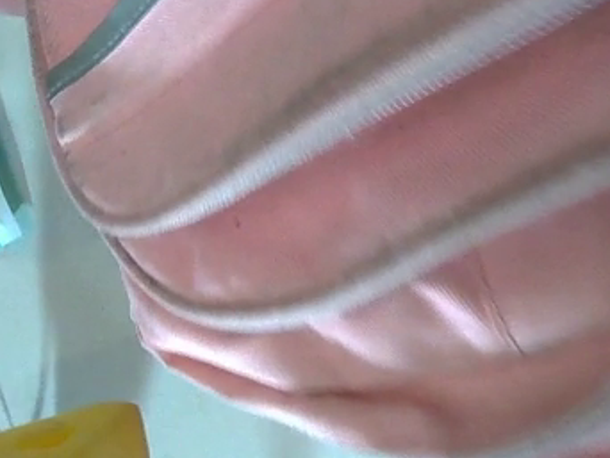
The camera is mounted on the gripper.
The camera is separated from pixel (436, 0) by 12.3 centimeters.
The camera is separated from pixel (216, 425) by 35.5 centimeters.
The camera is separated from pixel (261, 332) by 18.4 centimeters.
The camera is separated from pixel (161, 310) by 20.8 centimeters.
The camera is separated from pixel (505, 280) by 14.8 centimeters.
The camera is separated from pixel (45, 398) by 47.6 centimeters.
